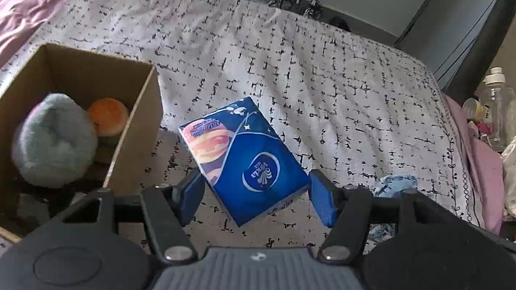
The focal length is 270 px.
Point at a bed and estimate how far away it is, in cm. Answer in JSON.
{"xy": [334, 71], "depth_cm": 47.9}
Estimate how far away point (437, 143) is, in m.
0.418
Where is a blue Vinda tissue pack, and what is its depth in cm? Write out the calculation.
Pixel: (245, 158)
Endpoints: (206, 181), (278, 136)
Size in the image = √((278 - 206)² + (181 - 136)²) = 85 px
Actual size ≈ 4.9 cm
Distance = focal length × actual size / size in the image = 270 × 4.9 / 85 = 15.6 cm
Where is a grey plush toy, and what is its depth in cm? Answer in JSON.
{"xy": [53, 142], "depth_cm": 18.4}
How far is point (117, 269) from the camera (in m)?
0.048
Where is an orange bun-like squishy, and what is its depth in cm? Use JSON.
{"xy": [108, 116], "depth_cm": 26.0}
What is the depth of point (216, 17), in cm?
48.5
